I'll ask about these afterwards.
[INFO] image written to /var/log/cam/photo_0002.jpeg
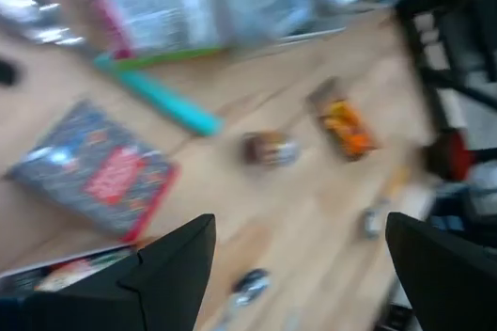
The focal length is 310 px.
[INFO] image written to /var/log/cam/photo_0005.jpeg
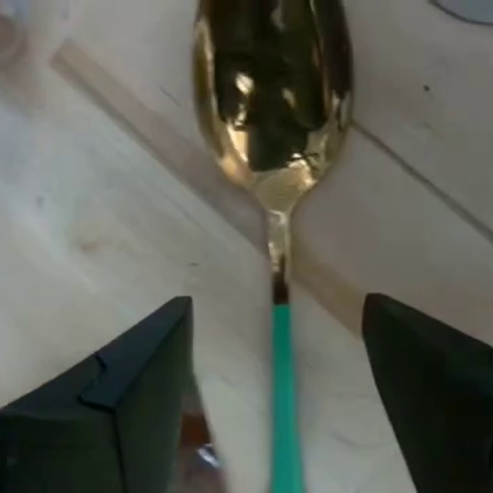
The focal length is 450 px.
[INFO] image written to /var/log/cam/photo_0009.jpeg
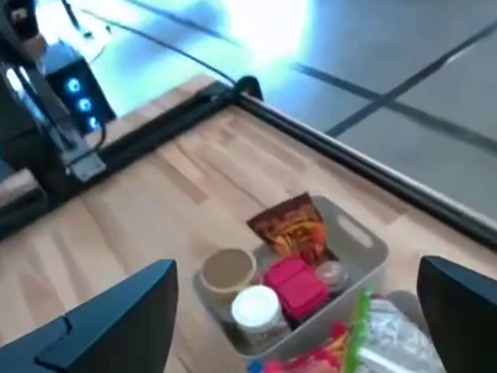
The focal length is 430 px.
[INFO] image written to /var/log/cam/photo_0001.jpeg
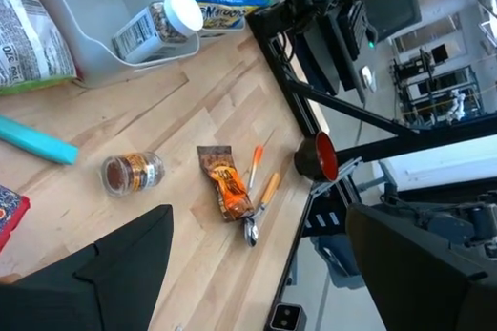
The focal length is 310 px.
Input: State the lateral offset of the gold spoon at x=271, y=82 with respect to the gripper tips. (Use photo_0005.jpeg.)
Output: 0.4 cm to the left
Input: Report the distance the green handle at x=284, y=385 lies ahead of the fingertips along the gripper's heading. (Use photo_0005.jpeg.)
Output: About 0.9 cm
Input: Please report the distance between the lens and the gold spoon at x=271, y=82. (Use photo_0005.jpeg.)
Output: About 11.2 cm
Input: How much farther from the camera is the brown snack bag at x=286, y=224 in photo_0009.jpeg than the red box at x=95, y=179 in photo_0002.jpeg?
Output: 30.3 cm
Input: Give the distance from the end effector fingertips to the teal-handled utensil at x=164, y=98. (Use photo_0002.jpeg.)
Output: About 19.8 cm
